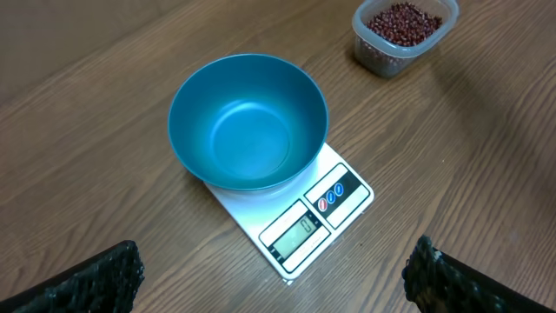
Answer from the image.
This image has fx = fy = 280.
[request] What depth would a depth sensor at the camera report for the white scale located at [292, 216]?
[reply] Around 332 millimetres.
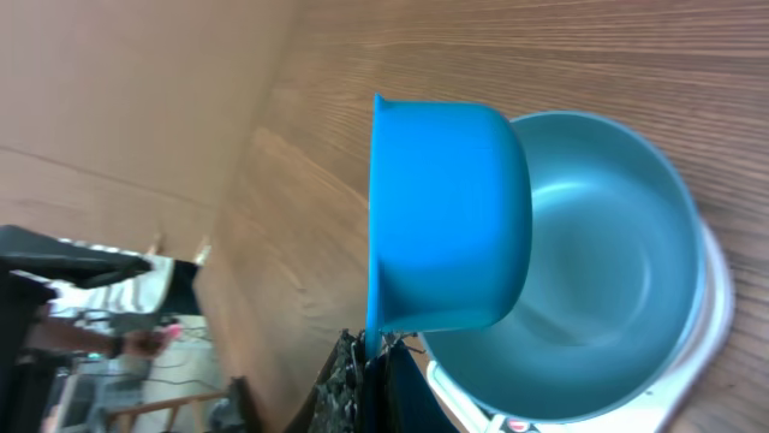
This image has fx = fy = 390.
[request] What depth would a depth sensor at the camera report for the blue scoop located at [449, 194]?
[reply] Around 95 millimetres.
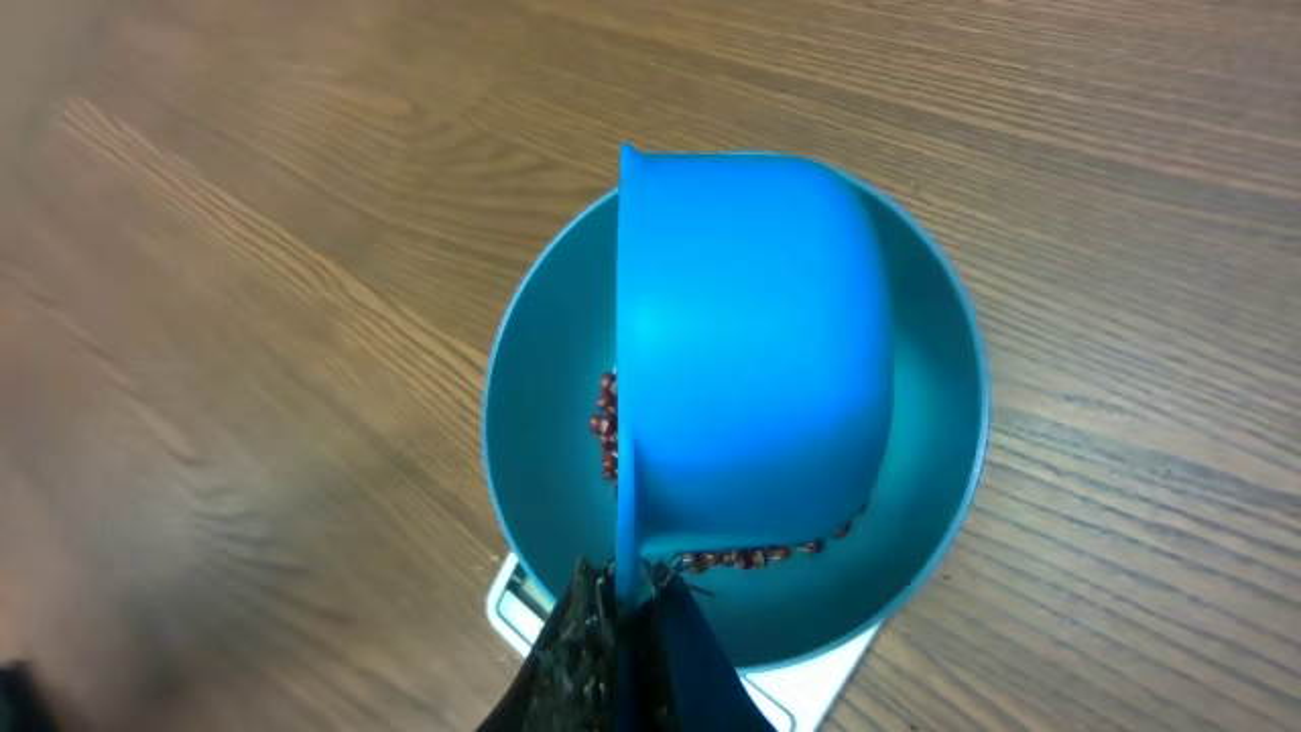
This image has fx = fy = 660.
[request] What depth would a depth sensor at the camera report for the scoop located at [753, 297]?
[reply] Around 105 millimetres.
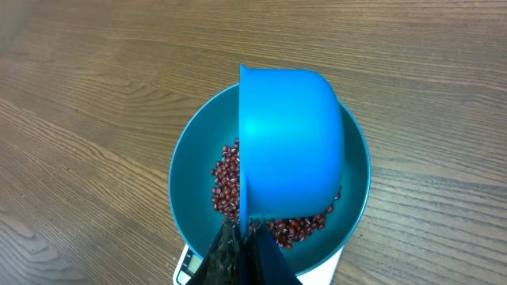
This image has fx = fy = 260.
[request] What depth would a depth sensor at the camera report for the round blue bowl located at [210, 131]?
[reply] Around 263 millimetres.
